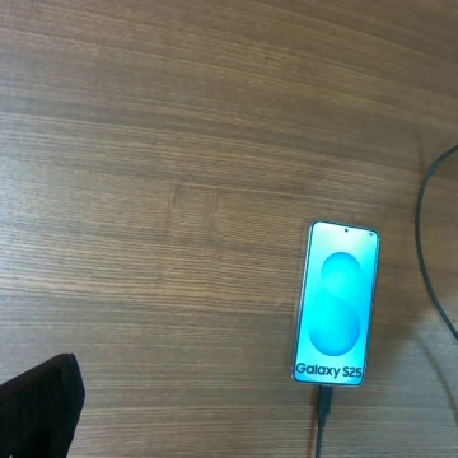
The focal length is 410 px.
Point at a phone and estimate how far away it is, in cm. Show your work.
Location: (331, 339)
Edge pixels: (326, 383), (344, 225)
Size in the image = sqrt((344 - 326)^2 + (383 - 225)^2) = 159 px
True size ≈ 14.5 cm
Depth = focal length * true size / size in the image = 410 * 14.5 / 159 = 37.4 cm
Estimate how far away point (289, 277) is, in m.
0.38
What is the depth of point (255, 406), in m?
0.36
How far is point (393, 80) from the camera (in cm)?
43.3
